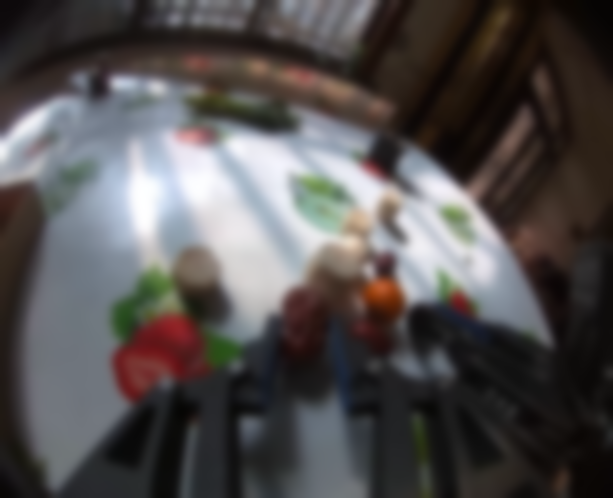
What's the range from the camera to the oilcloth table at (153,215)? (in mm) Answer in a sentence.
The scene depth at the oilcloth table at (153,215) is 144 millimetres.

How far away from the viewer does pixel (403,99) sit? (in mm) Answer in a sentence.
As far as I can tell, pixel (403,99) is 1108 millimetres from the camera.

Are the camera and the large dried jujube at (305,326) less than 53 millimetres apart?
No.

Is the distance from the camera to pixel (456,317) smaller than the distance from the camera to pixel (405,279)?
Yes.

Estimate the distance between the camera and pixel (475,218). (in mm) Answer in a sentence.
The depth of pixel (475,218) is 333 millimetres.

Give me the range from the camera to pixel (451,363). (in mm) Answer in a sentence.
Pixel (451,363) appears at a camera distance of 157 millimetres.

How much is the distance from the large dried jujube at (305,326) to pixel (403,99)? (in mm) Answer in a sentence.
The distance from the large dried jujube at (305,326) to pixel (403,99) is 1532 millimetres.

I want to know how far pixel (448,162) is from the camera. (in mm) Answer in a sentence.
The camera sees pixel (448,162) at a depth of 1170 millimetres.

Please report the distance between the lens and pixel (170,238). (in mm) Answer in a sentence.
The distance between the camera and pixel (170,238) comes out to 139 millimetres.

